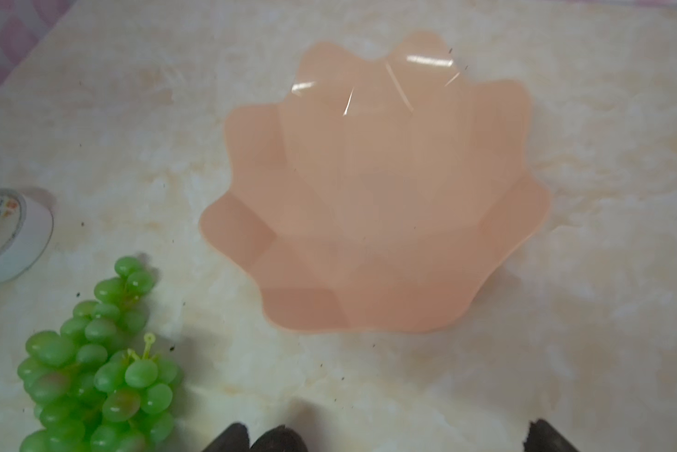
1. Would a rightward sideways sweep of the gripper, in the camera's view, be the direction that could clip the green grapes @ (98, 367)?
no
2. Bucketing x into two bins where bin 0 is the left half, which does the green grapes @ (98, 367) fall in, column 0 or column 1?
column 0
